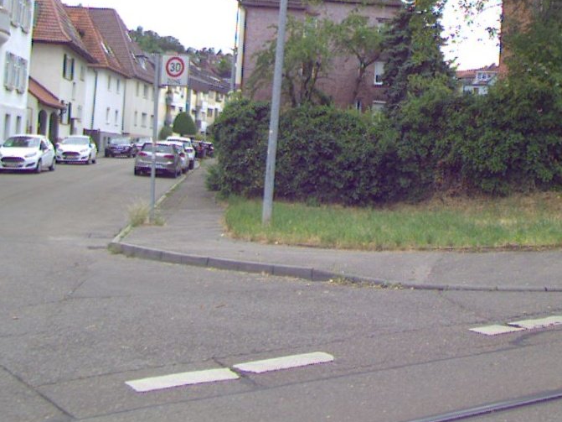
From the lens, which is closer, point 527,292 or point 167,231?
point 527,292

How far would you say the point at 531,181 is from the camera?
54.2ft

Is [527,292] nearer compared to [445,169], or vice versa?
[527,292]

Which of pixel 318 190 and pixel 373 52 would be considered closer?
pixel 318 190

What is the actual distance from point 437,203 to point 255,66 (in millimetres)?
41697

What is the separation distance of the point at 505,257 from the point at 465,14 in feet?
24.4

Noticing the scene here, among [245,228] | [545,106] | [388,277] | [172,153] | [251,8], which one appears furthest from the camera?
[251,8]

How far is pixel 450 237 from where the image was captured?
35.5 ft

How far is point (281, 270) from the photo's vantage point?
9.46 m

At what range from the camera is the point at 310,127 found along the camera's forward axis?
18.9m

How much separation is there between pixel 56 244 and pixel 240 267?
12.6 ft

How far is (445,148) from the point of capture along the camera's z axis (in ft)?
56.8

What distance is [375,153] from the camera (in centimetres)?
1820

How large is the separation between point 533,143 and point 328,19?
42.4 metres

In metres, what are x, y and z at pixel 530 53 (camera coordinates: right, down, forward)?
(4.92, -2.97, 15.95)

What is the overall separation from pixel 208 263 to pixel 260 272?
0.96 metres

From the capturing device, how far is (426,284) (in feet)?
28.8

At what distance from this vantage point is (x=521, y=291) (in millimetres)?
8375

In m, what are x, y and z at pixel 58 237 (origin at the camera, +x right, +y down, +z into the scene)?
(-3.55, 0.38, 13.30)

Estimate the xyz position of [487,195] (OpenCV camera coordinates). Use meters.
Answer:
(4.19, -0.30, 16.70)

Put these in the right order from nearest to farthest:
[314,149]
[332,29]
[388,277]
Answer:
[388,277] → [314,149] → [332,29]

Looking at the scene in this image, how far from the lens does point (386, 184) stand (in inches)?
730

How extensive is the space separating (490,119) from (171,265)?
9.09 m
